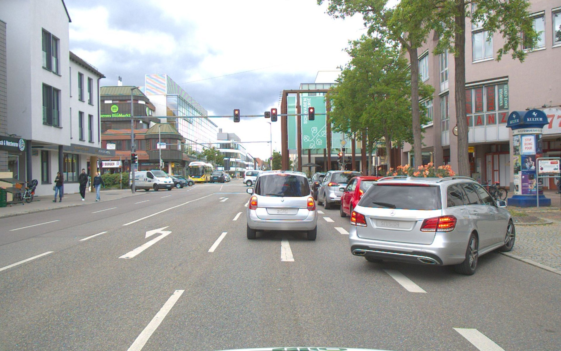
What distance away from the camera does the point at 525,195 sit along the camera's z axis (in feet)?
69.2

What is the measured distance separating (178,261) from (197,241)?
7.99 ft

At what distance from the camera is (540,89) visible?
97.0ft

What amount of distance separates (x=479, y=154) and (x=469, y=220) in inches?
1250

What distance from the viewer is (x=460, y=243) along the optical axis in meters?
6.88

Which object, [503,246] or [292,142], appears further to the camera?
[292,142]

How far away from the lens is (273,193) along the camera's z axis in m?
10.8

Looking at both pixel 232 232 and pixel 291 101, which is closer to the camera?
pixel 232 232

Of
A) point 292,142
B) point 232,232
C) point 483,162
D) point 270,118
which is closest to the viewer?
point 232,232

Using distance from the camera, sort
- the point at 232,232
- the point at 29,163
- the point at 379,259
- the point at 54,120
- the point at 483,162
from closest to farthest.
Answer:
the point at 379,259, the point at 232,232, the point at 29,163, the point at 54,120, the point at 483,162

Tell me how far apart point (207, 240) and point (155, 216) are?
20.1ft

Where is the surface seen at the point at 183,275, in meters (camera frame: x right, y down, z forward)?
(-1.53, 1.47, 7.08)

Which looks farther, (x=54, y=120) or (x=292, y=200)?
(x=54, y=120)

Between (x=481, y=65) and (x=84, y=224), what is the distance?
27.9 m

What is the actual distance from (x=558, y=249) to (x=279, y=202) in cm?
594

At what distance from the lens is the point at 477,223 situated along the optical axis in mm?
7083

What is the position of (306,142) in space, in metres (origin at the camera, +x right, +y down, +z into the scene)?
(3.20, -4.23, 68.96)

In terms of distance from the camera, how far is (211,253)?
9040mm

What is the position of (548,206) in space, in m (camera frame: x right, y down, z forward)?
(11.34, 1.38, 20.32)

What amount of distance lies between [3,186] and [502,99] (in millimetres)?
30090

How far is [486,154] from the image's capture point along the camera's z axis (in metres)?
35.5

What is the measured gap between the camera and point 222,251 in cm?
916

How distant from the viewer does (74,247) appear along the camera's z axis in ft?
31.4
